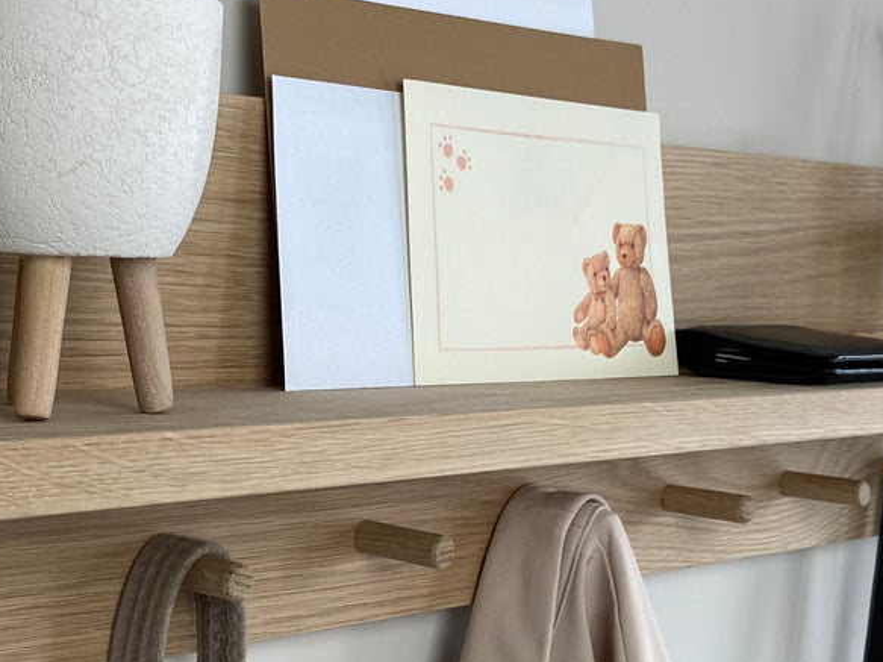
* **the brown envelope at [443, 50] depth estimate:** 83.6 cm
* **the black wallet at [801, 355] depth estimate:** 86.0 cm
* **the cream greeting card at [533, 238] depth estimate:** 85.9 cm
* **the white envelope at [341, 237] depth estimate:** 79.8 cm
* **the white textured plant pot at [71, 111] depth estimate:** 63.6 cm
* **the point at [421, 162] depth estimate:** 82.0 cm
